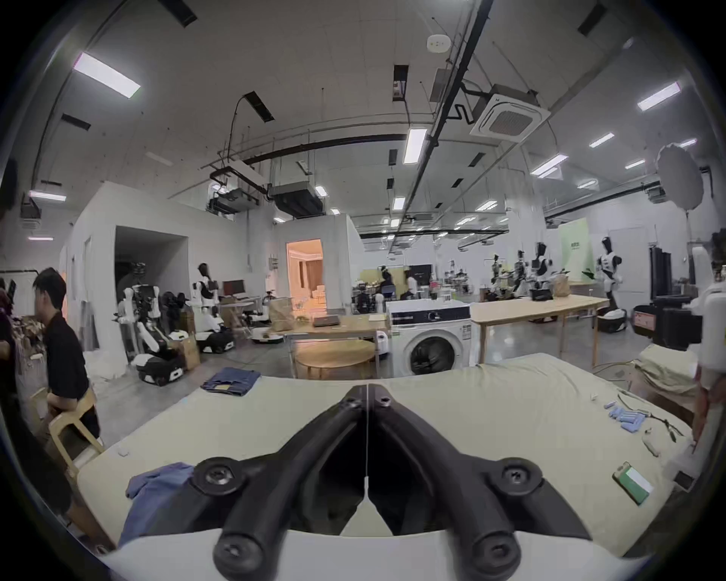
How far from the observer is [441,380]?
36.76 inches

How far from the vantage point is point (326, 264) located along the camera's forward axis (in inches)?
248.79

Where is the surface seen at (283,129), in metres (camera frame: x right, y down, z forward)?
(-2.081, -4.217, 4.319)

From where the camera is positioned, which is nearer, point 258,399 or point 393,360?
point 258,399

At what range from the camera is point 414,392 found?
86.2cm

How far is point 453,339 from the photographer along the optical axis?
4.598 ft

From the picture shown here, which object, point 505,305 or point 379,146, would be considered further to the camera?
point 379,146

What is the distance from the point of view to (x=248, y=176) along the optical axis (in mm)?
3543

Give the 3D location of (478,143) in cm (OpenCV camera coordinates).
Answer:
(362.5, -467.0, 510.8)

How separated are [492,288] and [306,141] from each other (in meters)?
6.85

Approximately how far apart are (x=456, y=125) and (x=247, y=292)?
757.1 centimetres

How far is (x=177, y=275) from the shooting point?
3.71 m

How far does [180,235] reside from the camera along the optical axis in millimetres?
3434

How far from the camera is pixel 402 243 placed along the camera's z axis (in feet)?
26.68

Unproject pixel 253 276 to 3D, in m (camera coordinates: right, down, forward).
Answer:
(-3.162, -0.431, 5.683)

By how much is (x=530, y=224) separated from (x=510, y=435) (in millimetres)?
6849

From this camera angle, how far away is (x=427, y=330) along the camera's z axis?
1.40m

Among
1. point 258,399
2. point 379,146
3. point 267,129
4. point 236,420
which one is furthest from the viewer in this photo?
point 379,146

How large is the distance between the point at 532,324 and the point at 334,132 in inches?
253.70

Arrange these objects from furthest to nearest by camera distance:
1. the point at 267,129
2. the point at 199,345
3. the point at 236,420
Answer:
the point at 267,129 > the point at 199,345 > the point at 236,420

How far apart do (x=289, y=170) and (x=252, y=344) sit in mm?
5942

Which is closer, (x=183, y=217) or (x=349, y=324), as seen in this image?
(x=349, y=324)

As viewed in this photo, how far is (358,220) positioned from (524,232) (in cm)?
619.6
